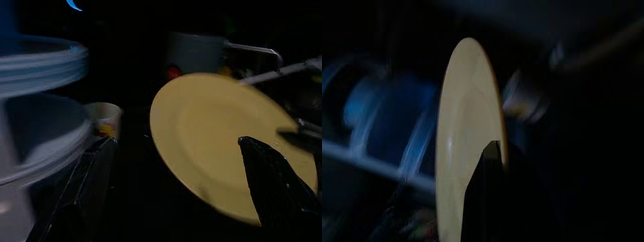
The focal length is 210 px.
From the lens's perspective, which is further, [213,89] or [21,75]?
[213,89]

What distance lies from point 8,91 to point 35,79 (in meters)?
0.025

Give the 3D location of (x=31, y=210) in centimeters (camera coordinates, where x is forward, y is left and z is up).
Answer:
(23.7, 15.0, -10.3)

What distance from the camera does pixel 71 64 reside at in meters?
0.232

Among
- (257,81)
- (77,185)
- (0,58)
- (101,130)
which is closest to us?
(77,185)

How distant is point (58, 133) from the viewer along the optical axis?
0.893 feet

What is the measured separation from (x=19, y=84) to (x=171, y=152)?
15.4 cm

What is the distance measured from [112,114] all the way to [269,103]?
11.65 inches

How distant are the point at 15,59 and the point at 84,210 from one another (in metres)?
0.166

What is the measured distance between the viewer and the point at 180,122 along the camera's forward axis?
0.843ft

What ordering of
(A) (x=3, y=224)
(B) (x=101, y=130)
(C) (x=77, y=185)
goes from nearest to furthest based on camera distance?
(C) (x=77, y=185) < (A) (x=3, y=224) < (B) (x=101, y=130)

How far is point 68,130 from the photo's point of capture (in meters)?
0.280

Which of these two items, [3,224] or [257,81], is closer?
[3,224]

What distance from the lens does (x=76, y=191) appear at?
0.069 metres

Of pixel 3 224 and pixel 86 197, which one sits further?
pixel 3 224

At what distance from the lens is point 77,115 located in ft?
1.046

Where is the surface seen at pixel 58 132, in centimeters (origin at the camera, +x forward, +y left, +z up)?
(27.5, 13.8, -1.5)

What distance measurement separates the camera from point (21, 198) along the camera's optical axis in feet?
0.731

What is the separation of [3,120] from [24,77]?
42 mm

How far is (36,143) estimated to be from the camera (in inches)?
9.72

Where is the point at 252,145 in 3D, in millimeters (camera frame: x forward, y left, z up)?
(97, -43, -11)

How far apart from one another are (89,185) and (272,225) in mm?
68

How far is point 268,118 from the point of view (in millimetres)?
281
